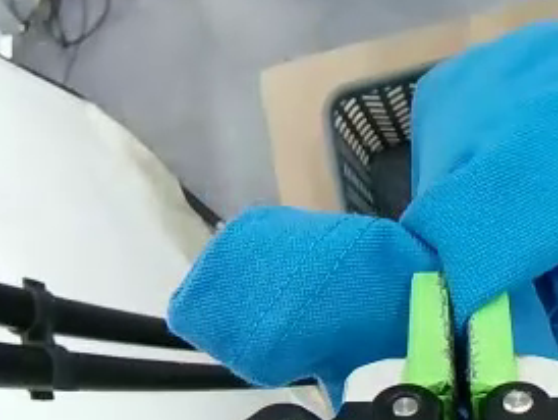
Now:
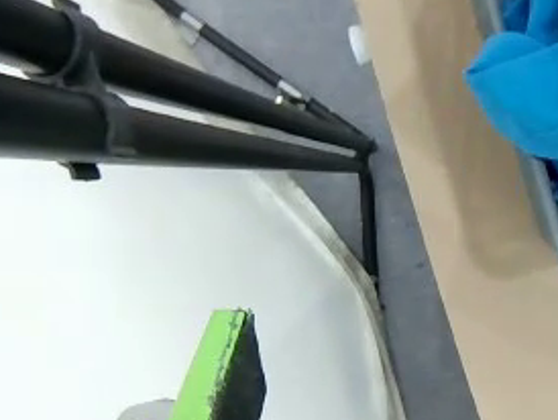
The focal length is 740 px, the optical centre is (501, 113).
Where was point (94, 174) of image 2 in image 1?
[49, 397]
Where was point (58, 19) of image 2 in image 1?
[24, 297]
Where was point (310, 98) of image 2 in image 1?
hidden
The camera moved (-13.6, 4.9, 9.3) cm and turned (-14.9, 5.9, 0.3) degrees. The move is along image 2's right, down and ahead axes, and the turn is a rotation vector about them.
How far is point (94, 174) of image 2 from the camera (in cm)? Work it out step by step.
In image 1: (49, 397)
Lens distortion: too large to triangulate
Depth ≈ 25.1 cm
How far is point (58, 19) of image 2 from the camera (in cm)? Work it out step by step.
In image 1: (24, 297)
Lens distortion: too large to triangulate
Depth ≈ 23.1 cm
